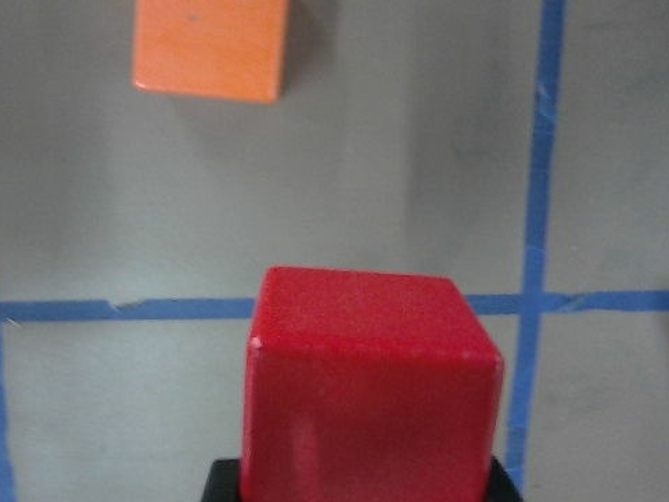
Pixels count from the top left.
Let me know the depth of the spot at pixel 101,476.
Roughly 0.304 m.
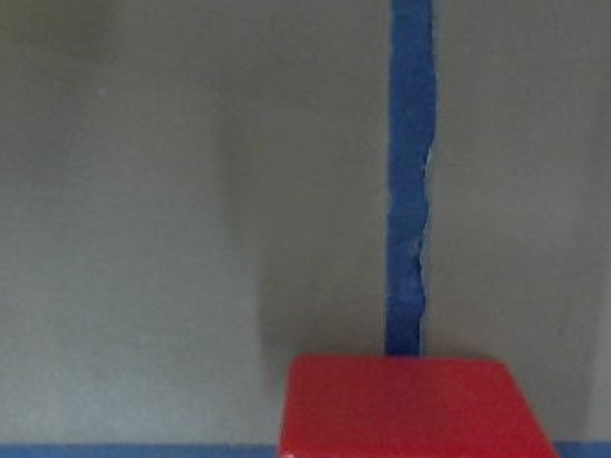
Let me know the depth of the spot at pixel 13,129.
Roughly 0.178 m.
